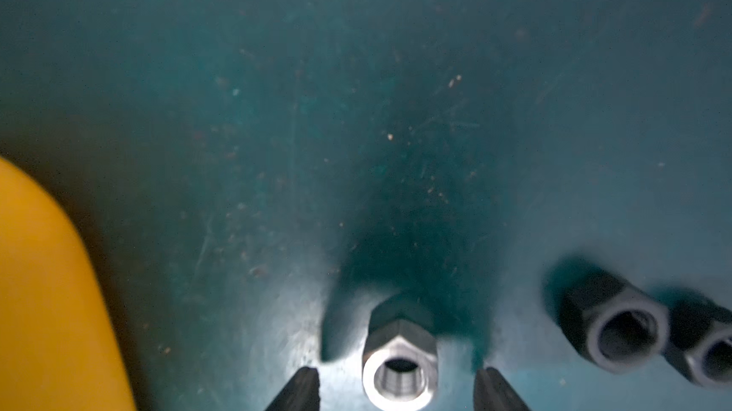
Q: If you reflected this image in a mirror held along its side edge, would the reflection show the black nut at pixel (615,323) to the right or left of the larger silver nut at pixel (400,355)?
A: Left.
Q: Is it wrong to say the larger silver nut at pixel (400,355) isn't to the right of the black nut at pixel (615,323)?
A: No.
